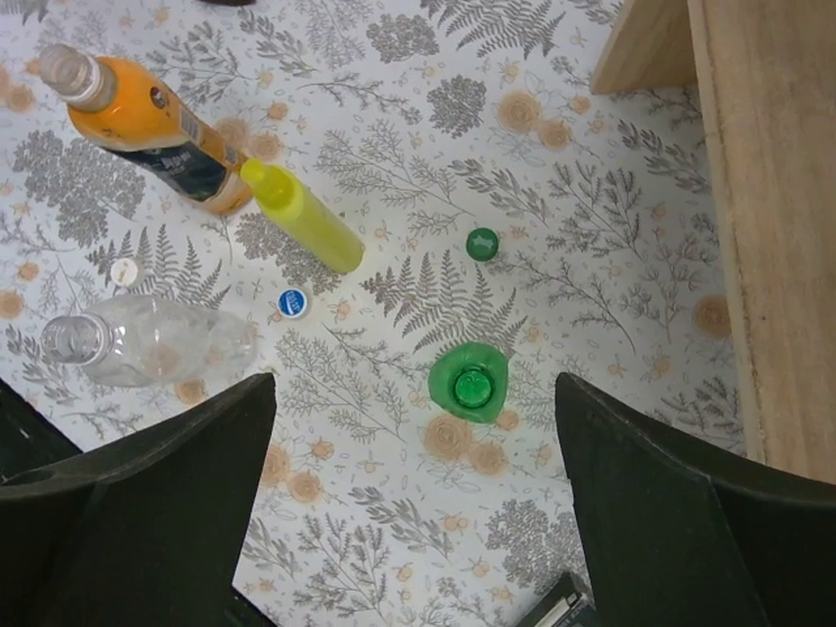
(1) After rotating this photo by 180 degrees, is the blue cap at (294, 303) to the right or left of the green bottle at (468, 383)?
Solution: right
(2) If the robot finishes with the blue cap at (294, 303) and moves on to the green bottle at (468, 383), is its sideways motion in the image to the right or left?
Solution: right
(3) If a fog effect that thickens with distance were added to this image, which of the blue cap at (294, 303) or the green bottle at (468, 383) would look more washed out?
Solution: the blue cap
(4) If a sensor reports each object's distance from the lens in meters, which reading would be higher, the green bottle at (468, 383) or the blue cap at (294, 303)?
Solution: the blue cap
